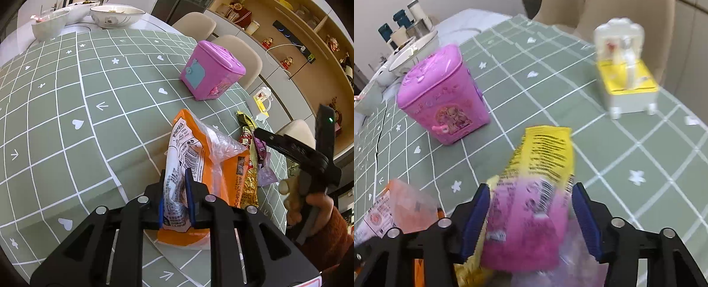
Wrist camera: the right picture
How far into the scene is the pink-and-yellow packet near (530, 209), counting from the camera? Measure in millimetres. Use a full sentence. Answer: Along the camera's viewing axis, the pink-and-yellow packet near (530, 209) is 122 mm out.
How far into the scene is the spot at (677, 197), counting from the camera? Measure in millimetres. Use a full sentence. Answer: Along the camera's viewing axis, the spot at (677, 197) is 115 mm out.
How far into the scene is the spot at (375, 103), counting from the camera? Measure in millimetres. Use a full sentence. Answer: Along the camera's viewing axis, the spot at (375, 103) is 387 mm out.
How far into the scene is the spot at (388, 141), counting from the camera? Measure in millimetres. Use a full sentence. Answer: Along the camera's viewing axis, the spot at (388, 141) is 274 mm out.
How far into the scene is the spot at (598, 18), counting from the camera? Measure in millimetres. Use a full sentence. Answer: Along the camera's viewing axis, the spot at (598, 18) is 620 mm out.
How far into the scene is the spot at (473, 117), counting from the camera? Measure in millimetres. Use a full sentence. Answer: Along the camera's viewing axis, the spot at (473, 117) is 195 mm out.
